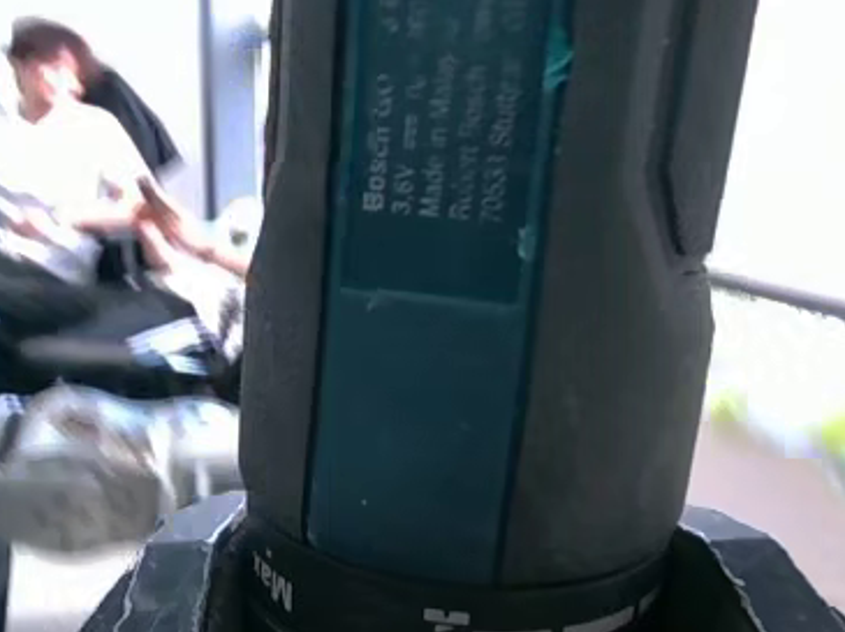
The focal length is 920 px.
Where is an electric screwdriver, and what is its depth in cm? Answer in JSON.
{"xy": [512, 40], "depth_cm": 5.9}
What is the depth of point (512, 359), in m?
0.063
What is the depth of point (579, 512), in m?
0.067
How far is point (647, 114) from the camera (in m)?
0.061
